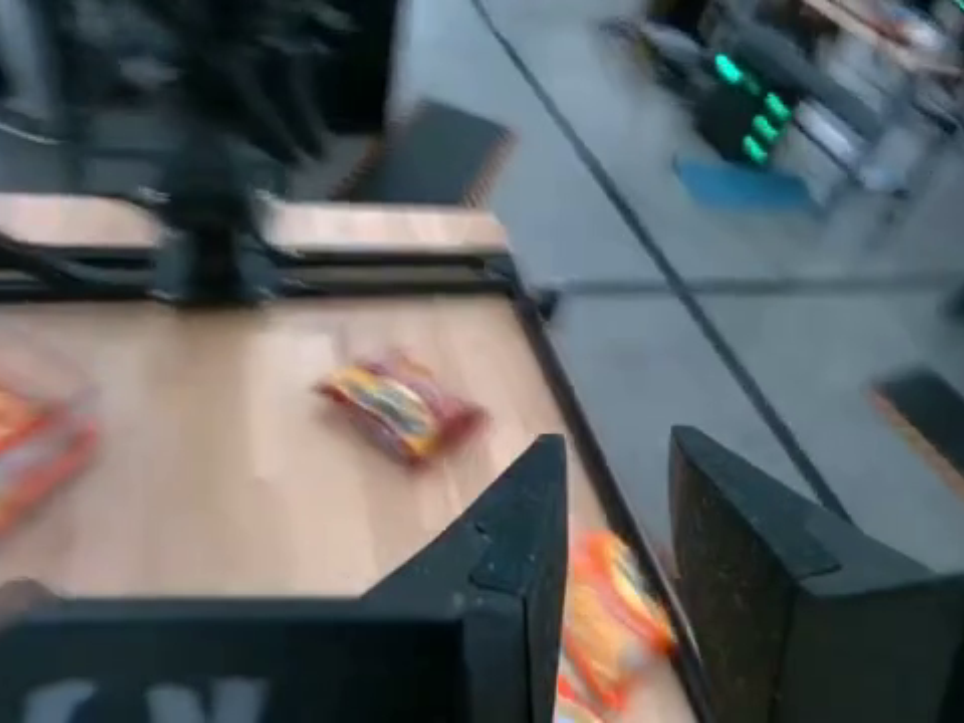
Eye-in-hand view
Q: Which way along the image's horizontal axis does the orange Maruchan packet at <615, 635> need to go to meet the dark red Maruchan packet at <410, 414>? Select left or right.
A) right
B) left
A: B
Q: Is the dark red Maruchan packet at <410, 414> too wide for gripper fingers that max out at 6 centimetres?
A) Yes
B) No
A: A
Q: On screen, must the orange Maruchan packet at <615, 635> move down or up to reach the dark red Maruchan packet at <410, 414>?
A) down
B) up
A: B
